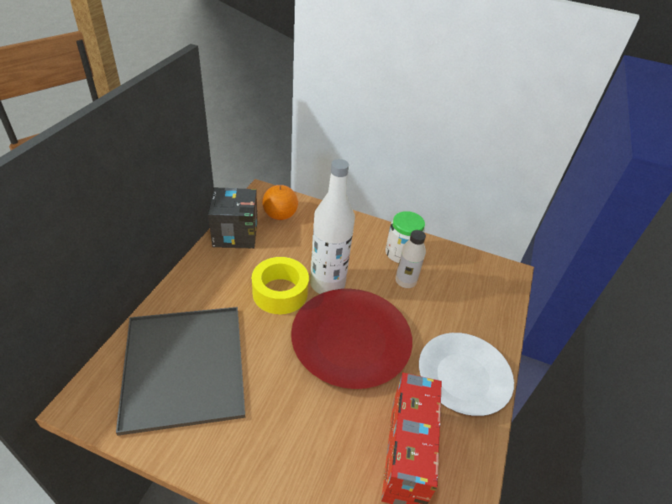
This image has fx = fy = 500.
### Estimate how far from the lens the jar at (402,233) is. [mm] A rough figure will do.
1052

### Depth reading at the plate at (351,338) in mm? A rough figure will do.
952

### What distance is pixel (180,275) from the camera at in mm? A rough figure will do.
1037

### Which of the two, the bottle at (411,259) or pixel (452,230), is further from the camera?
pixel (452,230)

### how far the jar at (402,233) from pixel (180,275)
[mm] A rough figure will do.
476

### What's the range from the camera to pixel (123,478) in mm? A rough figure will do.
1439

### How far is pixel (120,427) from me, looking through this camera in mm? A rough figure will do.
792

### I need to know which is nearer the camera, pixel (428,214) or pixel (423,412).
pixel (423,412)

